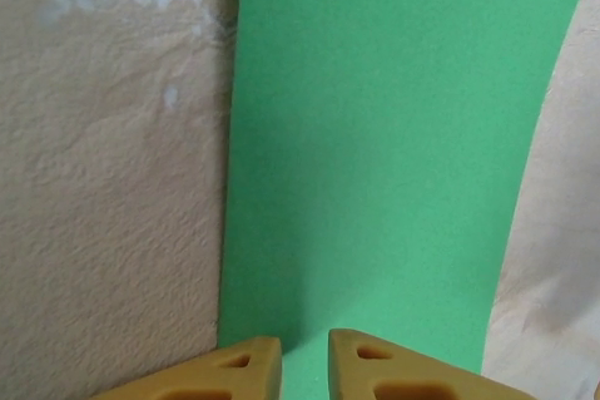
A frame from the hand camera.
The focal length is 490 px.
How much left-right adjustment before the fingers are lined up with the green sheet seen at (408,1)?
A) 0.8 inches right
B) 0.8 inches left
A)

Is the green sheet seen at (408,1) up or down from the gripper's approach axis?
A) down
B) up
B)

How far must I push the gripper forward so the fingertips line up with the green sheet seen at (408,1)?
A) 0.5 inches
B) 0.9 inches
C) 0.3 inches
B)

